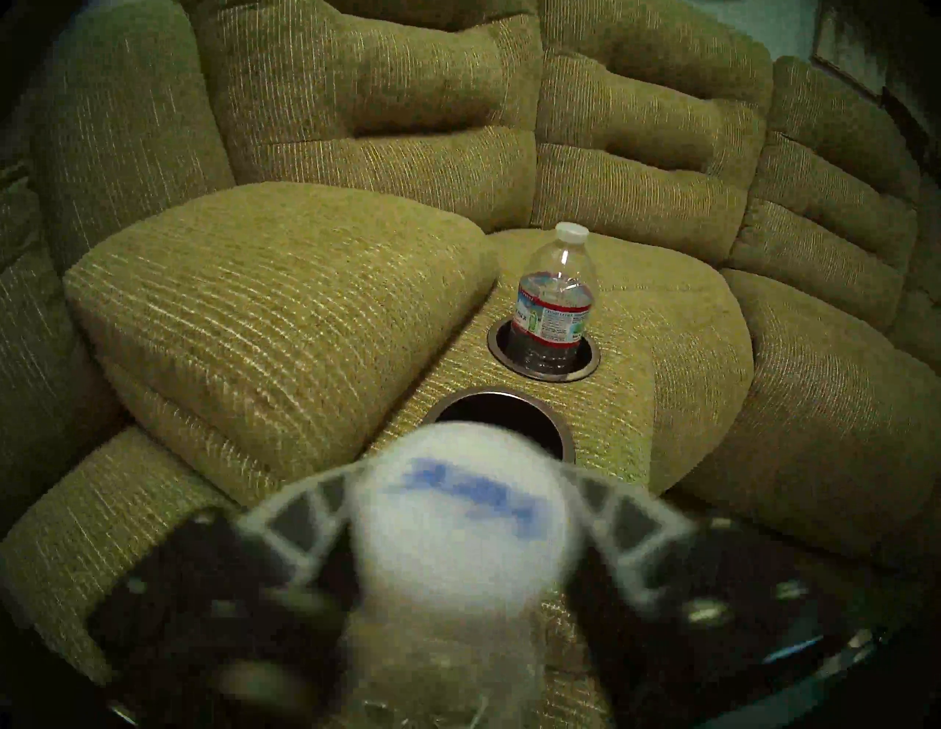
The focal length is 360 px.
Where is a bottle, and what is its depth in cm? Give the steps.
Position in the image: (557, 294)
Opposite edges: (531, 370), (579, 225)
Span in pixels = sqrt((579 - 531)^2 + (370 - 225)^2) = 153 px
True span ≈ 12.8 cm
Depth = focal length * true span / span in pixels = 360 * 12.8 / 153 = 30.1 cm
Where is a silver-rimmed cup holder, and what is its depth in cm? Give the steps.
Position in the image: (514, 411)
Opposite edges: (440, 400), (572, 434)
Span in pixels = sqrt((572 - 440)^2 + (434 - 400)^2) = 136 px
True span ≈ 10.1 cm
Depth = focal length * true span / span in pixels = 360 * 10.1 / 136 = 26.7 cm
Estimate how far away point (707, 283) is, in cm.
71.9
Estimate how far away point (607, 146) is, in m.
0.809
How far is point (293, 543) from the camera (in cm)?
7.1
